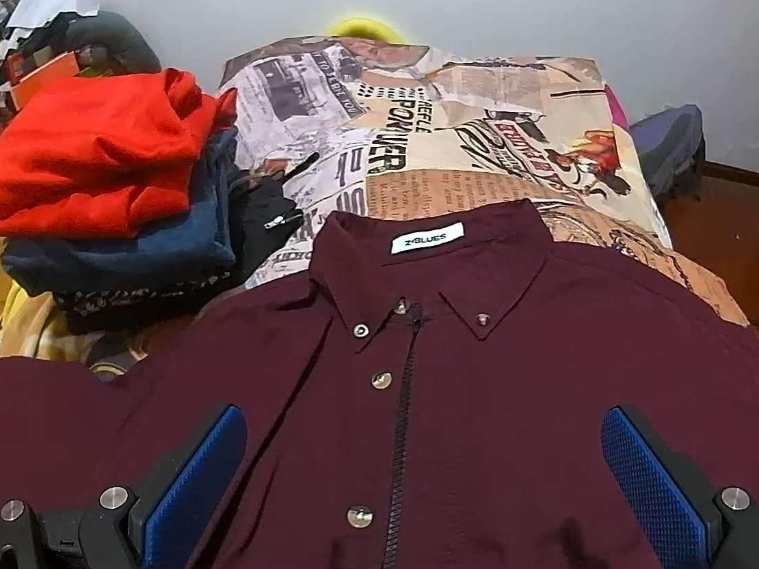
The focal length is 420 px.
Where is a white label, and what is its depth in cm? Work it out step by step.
Position in the image: (431, 237)
Edge pixels: (391, 247), (464, 230)
Apparent span = √((464 − 391)² + (247 − 230)²) = 75 px
Real span ≈ 6.3 cm
Depth = focal length × real span / apparent span = 420 × 6.3 / 75 = 35.3 cm
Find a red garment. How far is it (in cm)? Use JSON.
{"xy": [97, 157], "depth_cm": 25.9}
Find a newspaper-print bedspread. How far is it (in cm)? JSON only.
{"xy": [351, 98], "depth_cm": 66.3}
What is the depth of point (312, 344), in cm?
28.9
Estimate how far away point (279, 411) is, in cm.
24.6
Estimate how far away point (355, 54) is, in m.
0.717
